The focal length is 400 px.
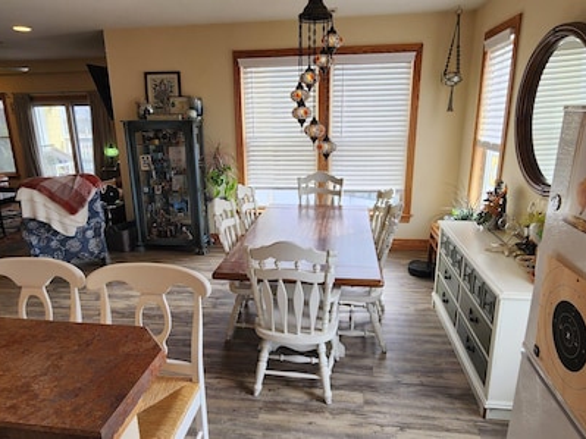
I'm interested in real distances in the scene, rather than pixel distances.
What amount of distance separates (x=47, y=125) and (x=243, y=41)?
511 cm

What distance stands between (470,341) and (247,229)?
156 centimetres

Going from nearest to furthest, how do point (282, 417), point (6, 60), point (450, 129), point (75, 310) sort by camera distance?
point (75, 310) → point (282, 417) → point (450, 129) → point (6, 60)

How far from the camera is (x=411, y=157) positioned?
4151 mm

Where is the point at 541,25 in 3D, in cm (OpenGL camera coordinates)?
(152, 119, -250)

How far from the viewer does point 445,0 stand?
3.41m

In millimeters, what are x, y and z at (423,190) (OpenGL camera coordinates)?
(1378, 310, -4258)

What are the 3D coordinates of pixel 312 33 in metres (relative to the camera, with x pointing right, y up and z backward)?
(0.18, 1.82, -3.90)

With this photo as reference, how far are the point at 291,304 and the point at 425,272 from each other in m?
1.89

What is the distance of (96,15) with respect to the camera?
141 inches

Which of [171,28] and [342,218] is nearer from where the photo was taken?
[342,218]

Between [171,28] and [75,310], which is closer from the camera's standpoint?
[75,310]

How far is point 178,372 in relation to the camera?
1425 millimetres

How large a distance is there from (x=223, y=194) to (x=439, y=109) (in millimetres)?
2406

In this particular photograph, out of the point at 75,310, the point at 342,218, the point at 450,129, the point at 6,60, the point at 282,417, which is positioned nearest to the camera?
the point at 75,310

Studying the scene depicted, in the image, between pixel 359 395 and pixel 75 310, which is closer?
pixel 75 310

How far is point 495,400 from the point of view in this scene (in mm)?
1994

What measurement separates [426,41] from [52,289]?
418cm

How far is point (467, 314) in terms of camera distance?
7.68ft

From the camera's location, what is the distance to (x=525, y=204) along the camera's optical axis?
264 centimetres

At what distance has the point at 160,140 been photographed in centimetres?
431

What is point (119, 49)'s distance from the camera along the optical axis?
4.24 metres

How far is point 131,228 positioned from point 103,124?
3.20 m
